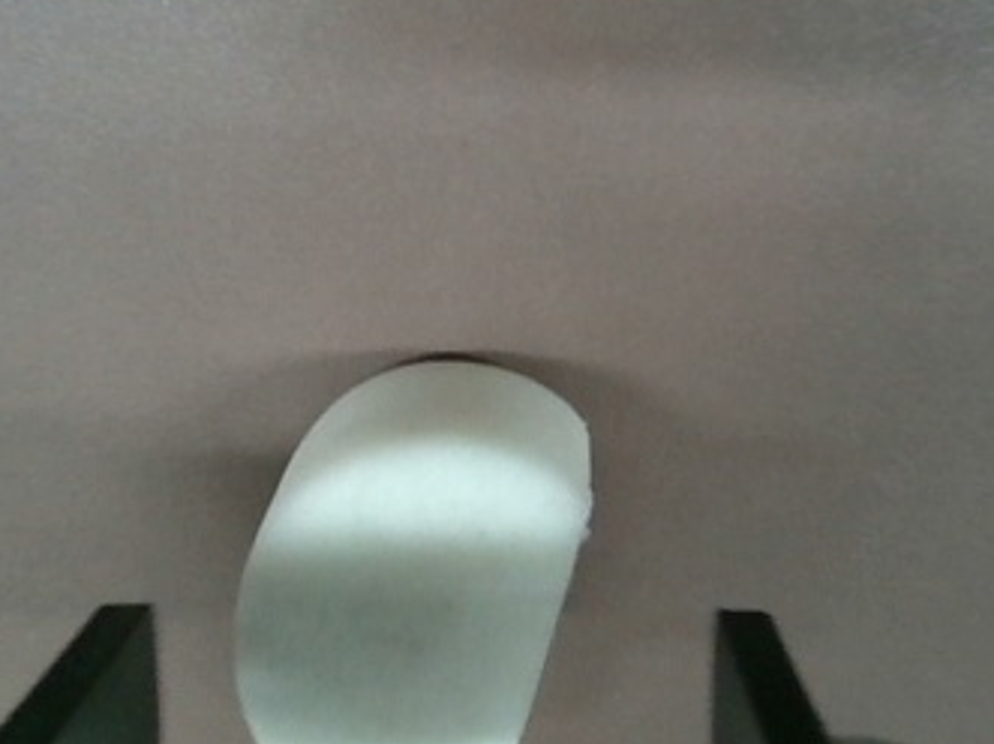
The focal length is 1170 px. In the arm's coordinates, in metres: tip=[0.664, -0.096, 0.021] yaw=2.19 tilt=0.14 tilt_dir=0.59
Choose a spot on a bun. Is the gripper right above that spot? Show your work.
Bun: at (403, 640)
Going straight down, the gripper lands at: (431, 695)
Error right in the picture ≈ -0.002 m
Error up in the picture ≈ 0.016 m
Picture right, in the arm's axes = (cos(yaw), sin(yaw)) = (cos(2.19), sin(2.19)) = (-0.580, 0.814)
Picture up, in the arm's axes = (-sin(yaw), cos(yaw)) = (-0.814, -0.580)
Move = error right × picture right + error up × picture up = -0.002 × (-0.580, 0.814) + 0.016 × (-0.814, -0.580) = (-0.012, -0.011) m
New position = tip + move = (0.664, -0.096) + (-0.012, -0.011) = (0.652, -0.107) m
Length of the move = √((-0.012)² + (-0.011)²) = 0.016 m
Lined up (within 0.02 m)? 0.016 < 0.02, so yes
